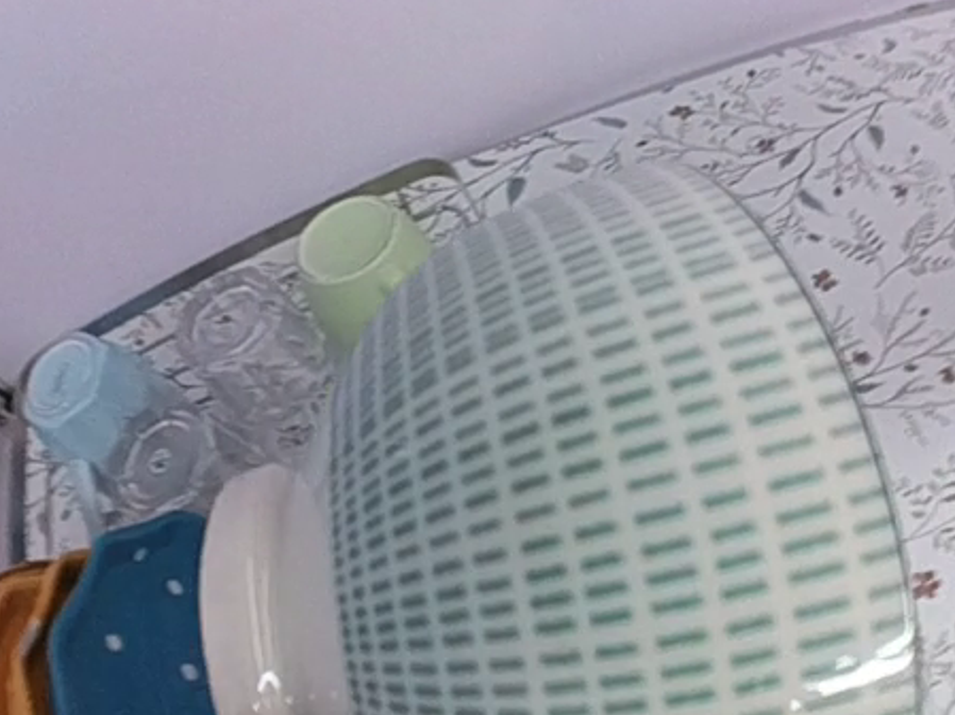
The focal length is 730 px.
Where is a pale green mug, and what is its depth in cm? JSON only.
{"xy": [362, 247], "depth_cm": 34.2}
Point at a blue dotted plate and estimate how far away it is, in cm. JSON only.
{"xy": [126, 650], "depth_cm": 22.7}
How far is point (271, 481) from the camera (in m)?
0.07
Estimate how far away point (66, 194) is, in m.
0.46
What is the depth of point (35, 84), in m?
0.39
